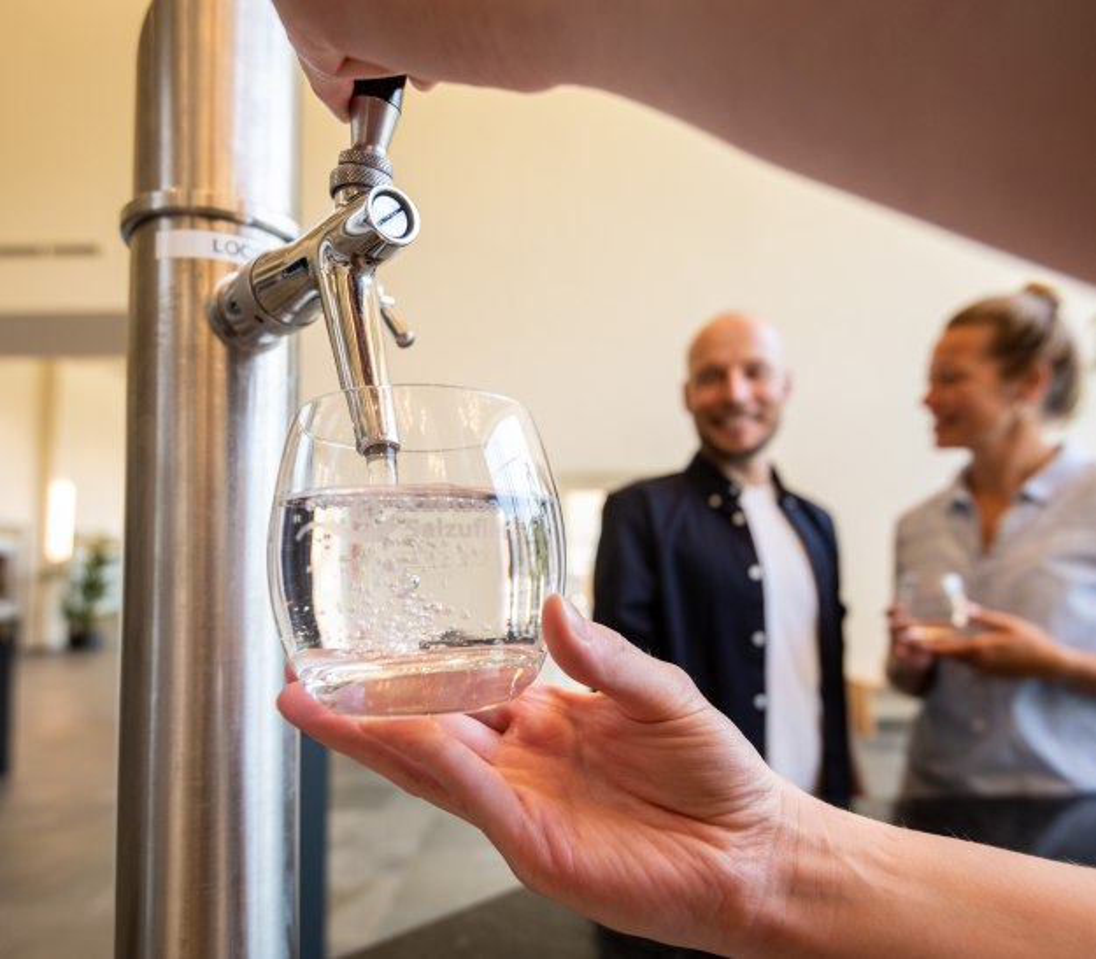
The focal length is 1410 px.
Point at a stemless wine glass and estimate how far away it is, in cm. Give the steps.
Pixel: (416, 551)
Endpoints: (402, 712), (430, 386)
Size in pixels = sqrt((430 - 402)**2 + (712 - 386)**2) = 327 px
Physical size ~ 10.5 cm
Depth = focal length * physical size / size in pixels = 1410 * 10.5 / 327 = 45.3 cm
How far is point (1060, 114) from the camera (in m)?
0.396
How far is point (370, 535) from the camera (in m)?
0.445
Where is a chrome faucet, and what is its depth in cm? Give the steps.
Pixel: (337, 270)
Endpoints: (358, 449), (372, 81)
Size in pixels = sqrt((372 - 358)**2 + (449 - 81)**2) = 368 px
Physical size ~ 12.4 cm
Depth = focal length * physical size / size in pixels = 1410 * 12.4 / 368 = 47.5 cm
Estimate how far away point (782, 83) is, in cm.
41.6
